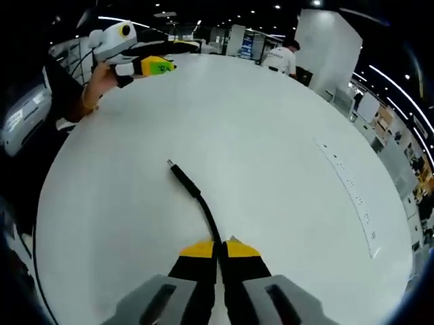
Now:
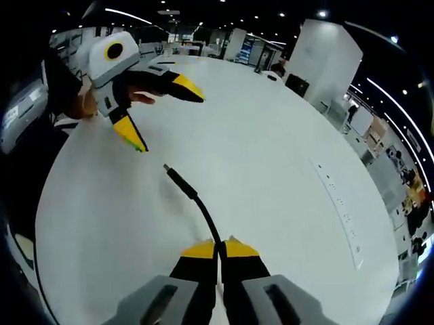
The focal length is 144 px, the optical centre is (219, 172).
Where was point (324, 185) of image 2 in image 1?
[332, 165]
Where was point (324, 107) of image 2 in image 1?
[330, 96]
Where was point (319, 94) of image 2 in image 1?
[323, 83]
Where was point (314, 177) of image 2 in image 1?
[321, 159]
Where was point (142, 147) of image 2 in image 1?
moved
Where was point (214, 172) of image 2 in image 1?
[214, 155]
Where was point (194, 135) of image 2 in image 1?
[195, 123]
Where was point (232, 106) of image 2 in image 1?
[233, 96]
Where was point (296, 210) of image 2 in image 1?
[303, 192]
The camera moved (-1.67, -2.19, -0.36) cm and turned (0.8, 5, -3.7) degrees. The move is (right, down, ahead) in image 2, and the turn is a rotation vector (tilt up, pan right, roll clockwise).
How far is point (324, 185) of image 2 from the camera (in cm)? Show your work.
Same point in image 1: (332, 165)
Lens distortion: too large to triangulate
Depth: about 26.3 cm
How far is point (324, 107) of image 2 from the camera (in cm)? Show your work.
Same point in image 1: (330, 96)
Lens distortion: too large to triangulate
Depth: about 194.2 cm
